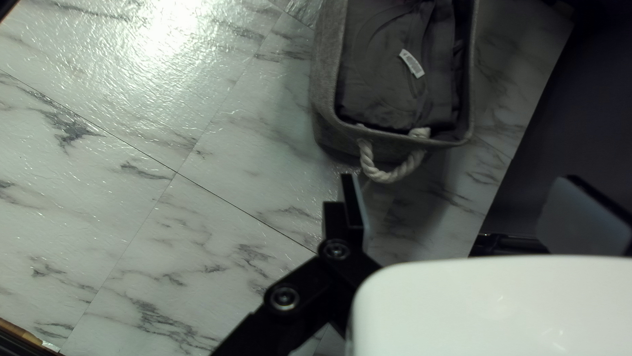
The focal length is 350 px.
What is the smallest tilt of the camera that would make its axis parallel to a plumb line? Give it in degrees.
14
